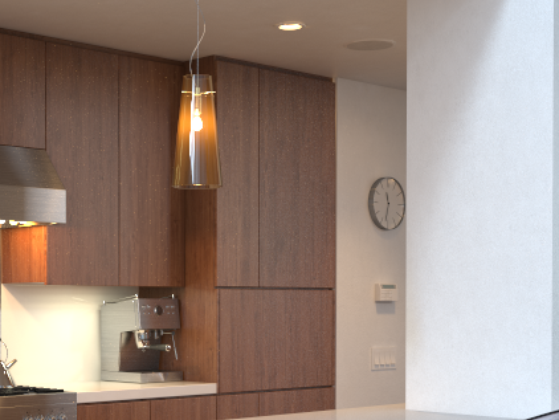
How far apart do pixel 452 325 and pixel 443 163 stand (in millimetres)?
590

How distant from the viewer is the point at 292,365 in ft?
20.4

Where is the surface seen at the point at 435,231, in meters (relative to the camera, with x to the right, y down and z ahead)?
(0.57, 0.08, 4.41)

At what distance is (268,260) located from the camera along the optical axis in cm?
614

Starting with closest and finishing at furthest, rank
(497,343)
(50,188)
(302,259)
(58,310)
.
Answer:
(497,343) → (50,188) → (58,310) → (302,259)

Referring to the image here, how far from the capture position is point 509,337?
164 inches

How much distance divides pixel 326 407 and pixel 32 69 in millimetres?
2445

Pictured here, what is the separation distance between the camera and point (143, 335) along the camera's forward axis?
5.87 m

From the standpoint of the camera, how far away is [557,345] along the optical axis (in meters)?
4.08

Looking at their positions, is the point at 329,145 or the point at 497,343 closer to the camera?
the point at 497,343

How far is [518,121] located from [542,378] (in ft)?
2.91

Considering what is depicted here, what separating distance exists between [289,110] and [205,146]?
9.68 feet

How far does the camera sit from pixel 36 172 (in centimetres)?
524

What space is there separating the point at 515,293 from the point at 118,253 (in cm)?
221

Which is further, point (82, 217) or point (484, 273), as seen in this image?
point (82, 217)

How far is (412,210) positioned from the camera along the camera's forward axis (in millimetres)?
4481

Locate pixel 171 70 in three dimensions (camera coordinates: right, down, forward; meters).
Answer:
(-0.55, -0.70, 6.02)

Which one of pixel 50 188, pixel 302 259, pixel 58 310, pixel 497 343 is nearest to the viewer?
pixel 497 343

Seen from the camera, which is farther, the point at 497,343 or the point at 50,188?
the point at 50,188

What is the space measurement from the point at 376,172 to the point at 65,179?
206 cm

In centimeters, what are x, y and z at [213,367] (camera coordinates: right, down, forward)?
(-33, 79, 583)

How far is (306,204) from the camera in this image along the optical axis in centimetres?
638

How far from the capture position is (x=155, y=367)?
19.9 ft
